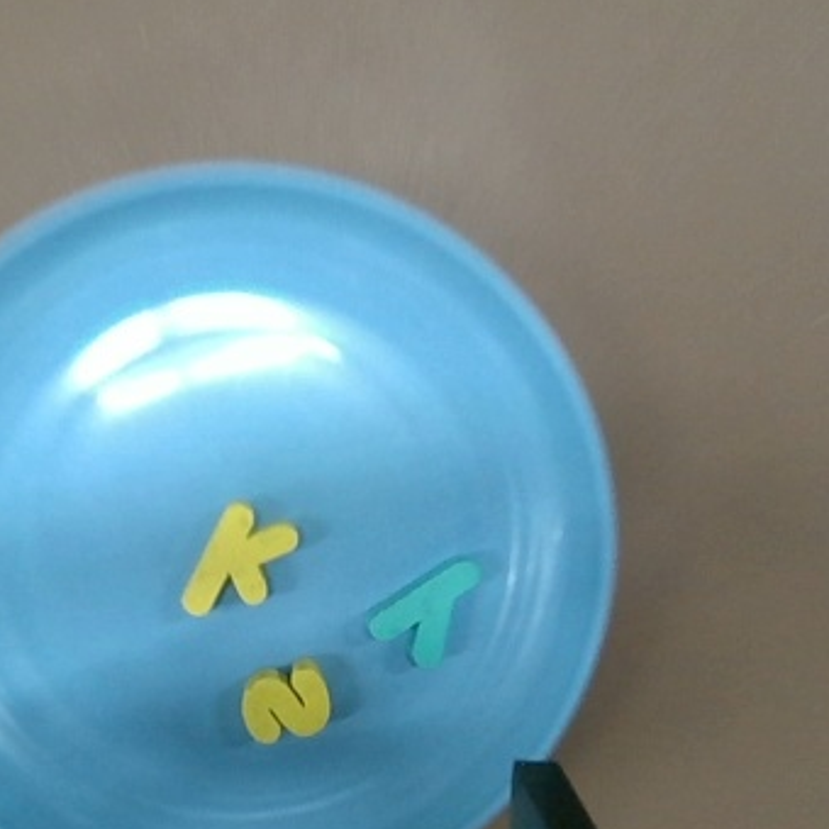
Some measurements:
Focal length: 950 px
**Looking at this frame, how far are the fingertips from the blue plate @ [230, 318]?**
5.2 inches

